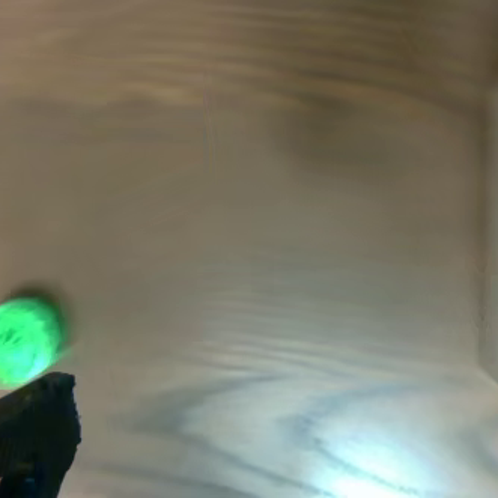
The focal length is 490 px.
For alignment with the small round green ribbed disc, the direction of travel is left.
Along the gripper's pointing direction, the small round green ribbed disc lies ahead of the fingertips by 179 millimetres.
